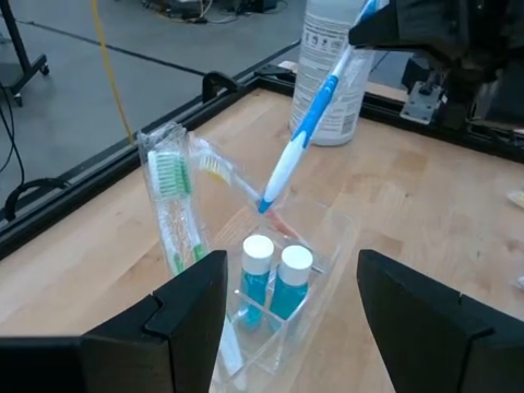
Looking at the image, is the wrapped green toothbrush @ (174, 197) situated on the gripper's left or right?
[a] right
[b] left
b
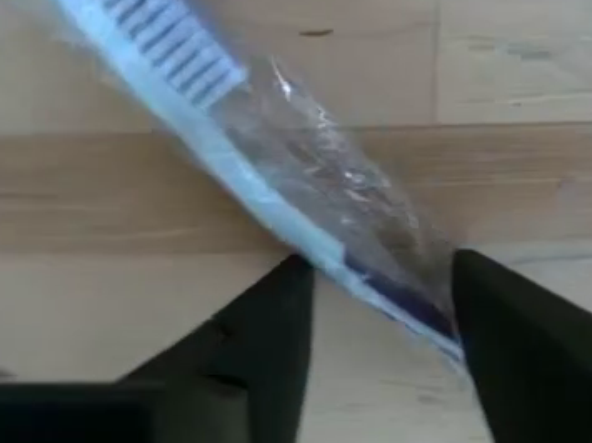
Looking at the image, is the plastic-wrapped toothbrush @ (237, 157) situated on the gripper's left or right?
[a] right
[b] left
b
